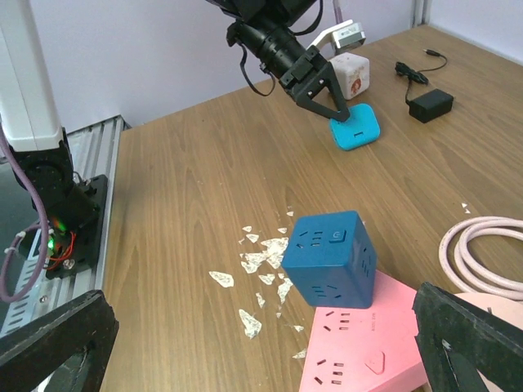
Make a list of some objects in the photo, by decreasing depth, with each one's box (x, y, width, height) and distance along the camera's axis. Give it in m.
black power adapter: [396, 49, 58, 74]; 0.458 m
white broken fragment: [261, 238, 27, 32]; 0.383 m
white broken fragment: [241, 252, 26, 22]; 0.377 m
white broken fragment: [209, 271, 25, 16]; 0.370 m
white broken fragment: [259, 274, 16, 11]; 0.357 m
white broken fragment: [278, 278, 15, 27]; 0.343 m
white broken fragment: [239, 309, 23, 30]; 0.323 m
blue plastic box: [282, 211, 95, 98]; 0.243 m

